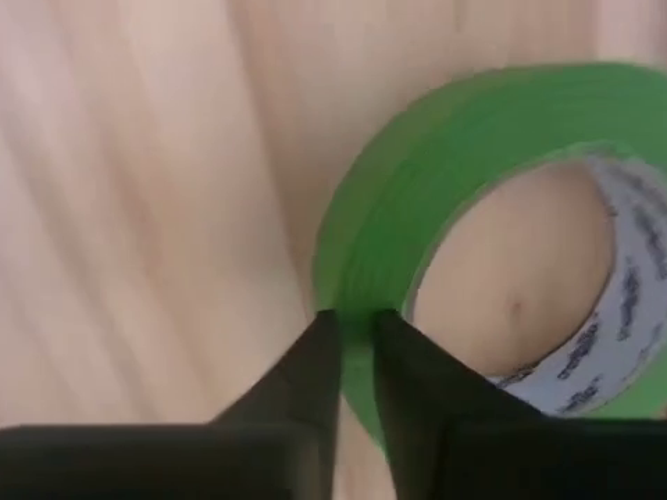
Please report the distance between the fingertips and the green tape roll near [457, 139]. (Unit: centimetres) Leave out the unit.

4.9

